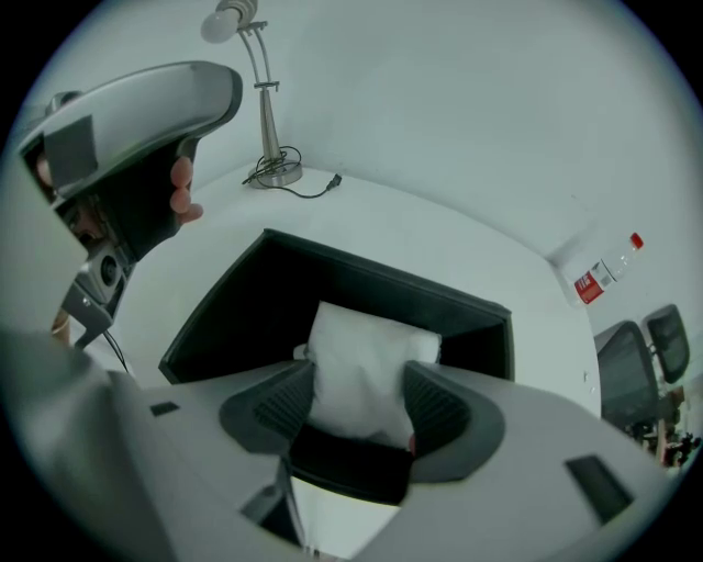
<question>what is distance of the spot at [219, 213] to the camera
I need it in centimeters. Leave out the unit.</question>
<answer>29.9</answer>
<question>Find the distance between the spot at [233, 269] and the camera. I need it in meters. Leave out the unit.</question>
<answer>0.109</answer>
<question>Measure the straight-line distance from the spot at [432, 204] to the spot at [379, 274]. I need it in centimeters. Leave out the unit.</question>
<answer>32.2</answer>
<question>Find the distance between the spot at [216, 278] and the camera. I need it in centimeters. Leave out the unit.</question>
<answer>20.5</answer>
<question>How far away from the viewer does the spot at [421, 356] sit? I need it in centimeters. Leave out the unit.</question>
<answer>9.9</answer>
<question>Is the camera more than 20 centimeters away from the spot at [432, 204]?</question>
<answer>Yes</answer>
